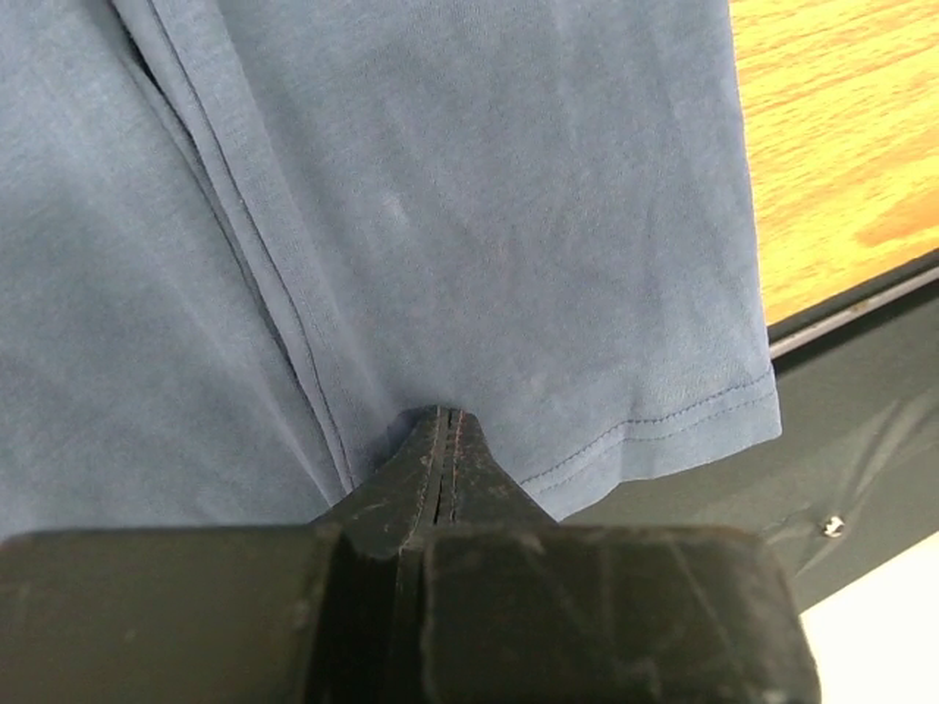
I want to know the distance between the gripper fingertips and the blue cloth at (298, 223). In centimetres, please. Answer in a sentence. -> The fingertips are 6.2 cm from the blue cloth.
